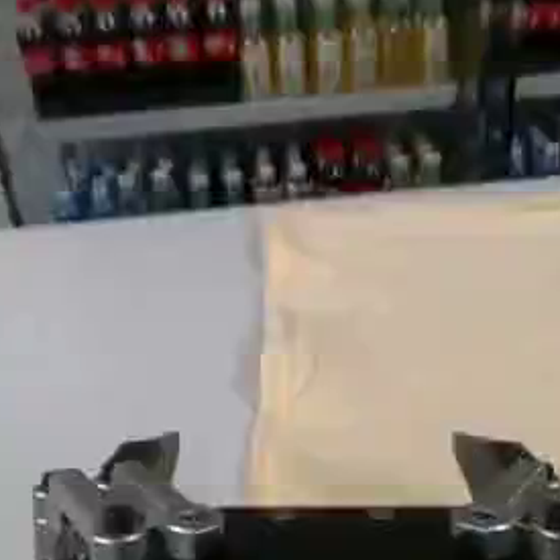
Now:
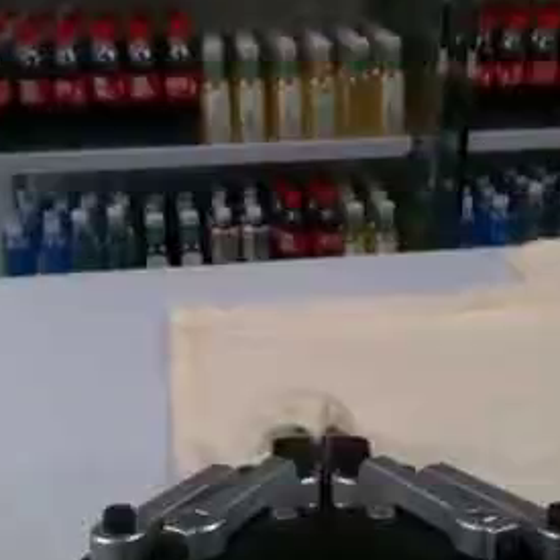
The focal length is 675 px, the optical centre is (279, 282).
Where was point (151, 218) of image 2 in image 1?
[196, 180]
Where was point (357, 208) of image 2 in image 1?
[402, 162]
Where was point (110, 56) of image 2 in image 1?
[149, 18]
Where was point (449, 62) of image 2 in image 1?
[493, 5]
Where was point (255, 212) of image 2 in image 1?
[299, 170]
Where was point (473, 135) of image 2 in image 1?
[521, 81]
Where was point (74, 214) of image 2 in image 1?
[121, 180]
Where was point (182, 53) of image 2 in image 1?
[220, 13]
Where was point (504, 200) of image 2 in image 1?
[556, 148]
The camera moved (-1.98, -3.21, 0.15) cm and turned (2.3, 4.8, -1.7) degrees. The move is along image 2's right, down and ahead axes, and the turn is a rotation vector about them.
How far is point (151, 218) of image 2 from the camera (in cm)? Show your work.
Match in image 1: (196, 180)
Lens distortion: small
With the camera's turn undone = (196, 180) rotated by (-2.3, -4.8, 1.7) degrees = (141, 203)
Disparity in y = 203 - 218 = -15 px
Pixels from centre = 203 - 282 = -79 px
Depth = (focal length * move down - pixels from centre * move ahead) / disparity = (675 * (-3.21) - (-79) * 0.15) / (-15) = (-2166.75 - (-11.85)) / (-15) = -2154.9 / (-15) = 143.7 cm
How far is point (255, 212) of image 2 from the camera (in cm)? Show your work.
Match in image 1: (299, 170)
Lens distortion: small
With the camera's turn undone = (299, 170) rotated by (-2.3, -4.8, 1.7) degrees = (245, 197)
Disparity in y = 197 - 212 = -15 px
Pixels from centre = 197 - 282 = -85 px
Depth = (focal length * move down - pixels from centre * move ahead) / disparity = (675 * (-3.21) - (-85) * 0.15) / (-15) = (-2166.75 - (-12.75)) / (-15) = -2154 / (-15) = 143.6 cm
